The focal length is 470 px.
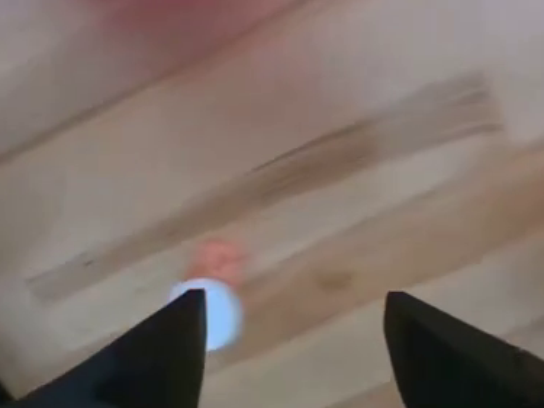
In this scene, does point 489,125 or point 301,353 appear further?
point 301,353

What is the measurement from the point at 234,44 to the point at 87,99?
69mm

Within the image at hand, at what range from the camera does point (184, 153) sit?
0.21m

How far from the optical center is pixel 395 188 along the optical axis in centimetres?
22.0

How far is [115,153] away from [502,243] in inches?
7.38

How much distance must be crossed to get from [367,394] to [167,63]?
0.19m

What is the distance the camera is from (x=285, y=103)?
0.21 metres

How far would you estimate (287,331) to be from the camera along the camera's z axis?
23.7 cm

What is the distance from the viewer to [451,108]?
8.35 inches

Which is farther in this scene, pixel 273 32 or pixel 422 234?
pixel 422 234

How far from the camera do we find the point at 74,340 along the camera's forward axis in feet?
0.77

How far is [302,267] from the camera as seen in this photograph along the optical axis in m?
0.23

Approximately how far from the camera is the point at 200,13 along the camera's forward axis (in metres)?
0.20

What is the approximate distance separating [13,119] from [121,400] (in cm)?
19.1

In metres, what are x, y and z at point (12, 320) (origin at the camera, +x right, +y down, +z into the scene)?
(-0.134, 0.060, 0.233)

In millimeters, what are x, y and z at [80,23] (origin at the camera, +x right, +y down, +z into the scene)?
(-82, -77, 201)

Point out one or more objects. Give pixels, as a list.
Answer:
- white-capped medicine bottle [209, 315]
